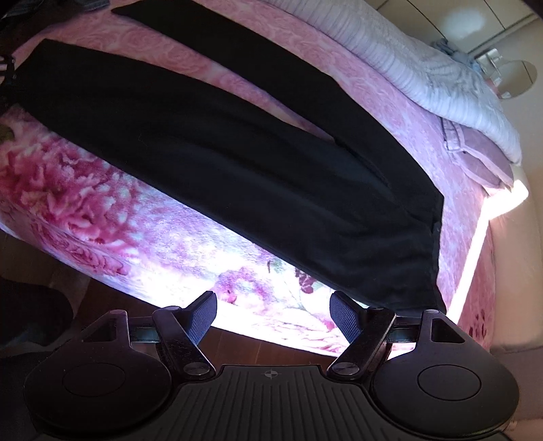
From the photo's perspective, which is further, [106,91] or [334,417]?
[106,91]

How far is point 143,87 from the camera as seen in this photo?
296mm

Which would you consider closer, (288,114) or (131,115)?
(131,115)

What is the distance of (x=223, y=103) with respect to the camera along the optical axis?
34.9cm

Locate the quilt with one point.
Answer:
(407, 61)

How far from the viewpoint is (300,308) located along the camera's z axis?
14.19 inches

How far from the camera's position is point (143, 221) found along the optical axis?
286 millimetres

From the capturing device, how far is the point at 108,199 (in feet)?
0.889

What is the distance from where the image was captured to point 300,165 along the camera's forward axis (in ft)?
1.262

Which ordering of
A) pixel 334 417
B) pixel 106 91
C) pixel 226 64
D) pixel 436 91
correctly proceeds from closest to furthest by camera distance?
pixel 334 417
pixel 106 91
pixel 226 64
pixel 436 91

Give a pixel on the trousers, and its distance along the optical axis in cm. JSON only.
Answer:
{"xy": [238, 170], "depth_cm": 32.9}

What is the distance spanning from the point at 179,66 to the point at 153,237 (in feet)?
0.965

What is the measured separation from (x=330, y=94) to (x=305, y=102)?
88mm

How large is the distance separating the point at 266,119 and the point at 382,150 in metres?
0.285

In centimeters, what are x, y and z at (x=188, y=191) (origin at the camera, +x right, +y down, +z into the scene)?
(-9.8, -5.9, 30.2)

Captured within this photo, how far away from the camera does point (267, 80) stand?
1.327 ft

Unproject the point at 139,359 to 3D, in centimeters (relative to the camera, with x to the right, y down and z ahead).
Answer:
(-3.5, 3.3, 5.8)

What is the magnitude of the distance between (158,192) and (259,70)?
0.999 ft

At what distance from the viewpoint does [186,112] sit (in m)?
0.316
